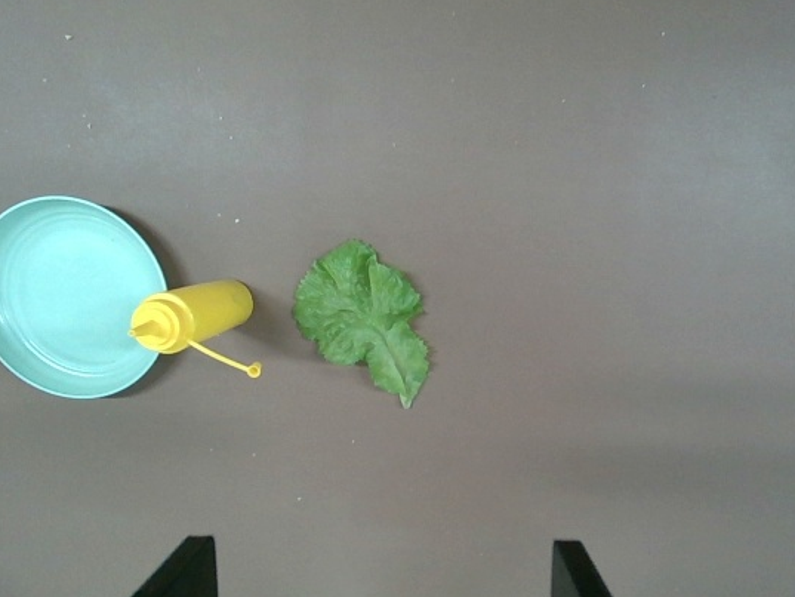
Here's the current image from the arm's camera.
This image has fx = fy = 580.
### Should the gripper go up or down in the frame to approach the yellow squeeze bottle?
up

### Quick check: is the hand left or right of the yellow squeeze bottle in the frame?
right

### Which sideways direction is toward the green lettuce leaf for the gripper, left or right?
left

